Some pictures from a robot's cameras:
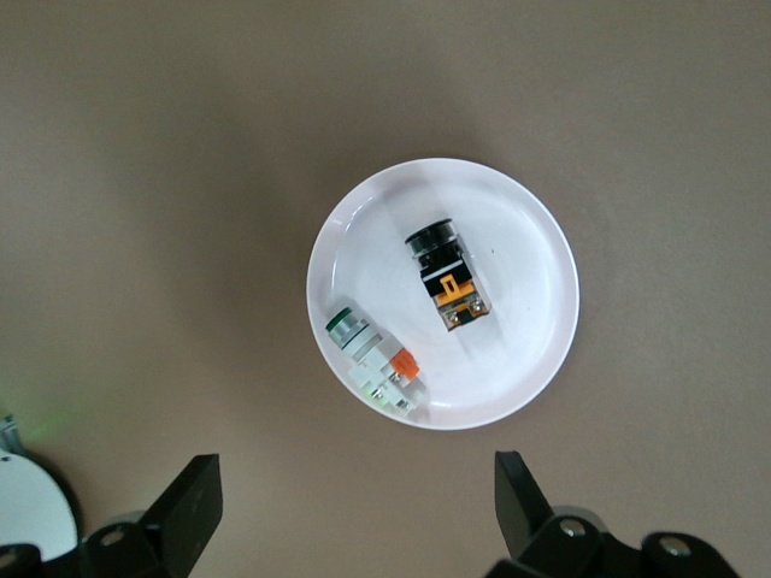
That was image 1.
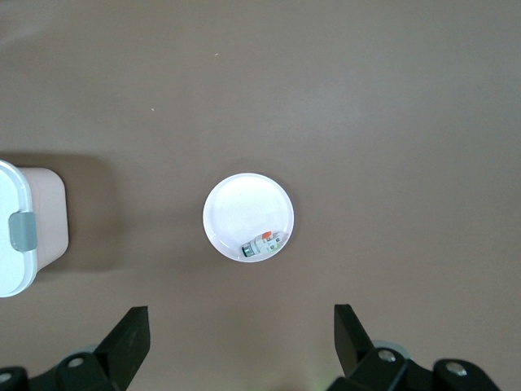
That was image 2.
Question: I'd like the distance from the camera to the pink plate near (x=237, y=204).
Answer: Approx. 25.6 inches

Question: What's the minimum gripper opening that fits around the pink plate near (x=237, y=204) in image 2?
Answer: Approx. 7.3 inches

